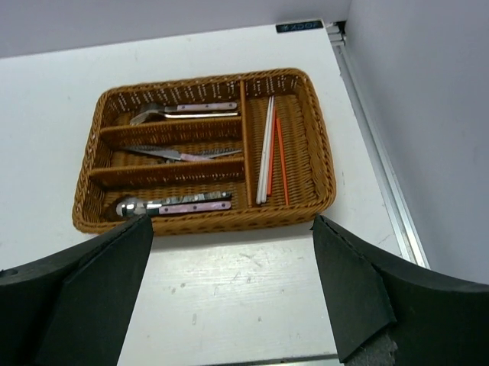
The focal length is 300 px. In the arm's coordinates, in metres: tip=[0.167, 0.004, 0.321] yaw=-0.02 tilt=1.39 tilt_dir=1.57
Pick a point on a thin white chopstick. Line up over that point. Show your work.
Thin white chopstick: pixel (267, 121)
Going straight down, the gripper lands at: (261, 305)
Offset right in the image ≈ 0.019 m
Offset up in the image ≈ 0.324 m
Image right, in the arm's axes = (cos(yaw), sin(yaw)) = (cos(-0.02), sin(-0.02)) = (1.000, -0.020)
Image up, in the arm's axes = (-sin(yaw), cos(yaw)) = (0.020, 1.000)
Move = offset right * image right + offset up * image up = 0.019 * (1.000, -0.020) + 0.324 * (0.020, 1.000) = (0.025, 0.324) m
New position = tip + move = (0.167, 0.004) + (0.025, 0.324) = (0.192, 0.328) m
Distance to move = sqrt(0.025^2 + 0.324^2) = 0.325 m
Lined up to begin with (within 0.02 m)? 0.325 >= 0.02, so no
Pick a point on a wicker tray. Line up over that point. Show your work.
Wicker tray: pixel (112, 173)
Going straight down, the gripper lands at: (261, 305)
Offset right in the image ≈ -0.239 m
Offset up in the image ≈ 0.198 m
Image right, in the arm's axes = (cos(yaw), sin(yaw)) = (cos(-0.02), sin(-0.02)) = (1.000, -0.020)
Image up, in the arm's axes = (-sin(yaw), cos(yaw)) = (0.020, 1.000)
Move = offset right * image right + offset up * image up = -0.239 * (1.000, -0.020) + 0.198 * (0.020, 1.000) = (-0.235, 0.203) m
New position = tip + move = (0.167, 0.004) + (-0.235, 0.203) = (-0.068, 0.207) m
Distance to move = sqrt((-0.235)^2 + 0.203^2) = 0.311 m
Lined up to begin with (within 0.02 m)? 0.311 >= 0.02, so no
